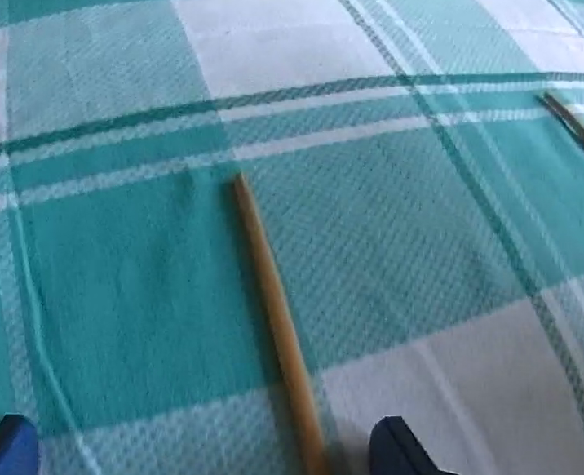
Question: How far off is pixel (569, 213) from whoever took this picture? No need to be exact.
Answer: Its depth is about 7 inches.

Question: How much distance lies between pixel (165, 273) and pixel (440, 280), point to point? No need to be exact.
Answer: The distance is about 3 inches.

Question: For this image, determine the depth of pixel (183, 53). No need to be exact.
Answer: The camera is 7 inches from pixel (183, 53).

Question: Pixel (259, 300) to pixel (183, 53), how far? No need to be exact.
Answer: Roughly 4 inches in a straight line.

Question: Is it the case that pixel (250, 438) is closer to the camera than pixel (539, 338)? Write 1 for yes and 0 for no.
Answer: 1

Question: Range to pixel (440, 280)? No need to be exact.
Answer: Looks like 6 inches.

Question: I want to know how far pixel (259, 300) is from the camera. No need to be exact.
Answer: Roughly 5 inches from the viewpoint.

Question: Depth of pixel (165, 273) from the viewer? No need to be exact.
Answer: It's about 5 inches away.

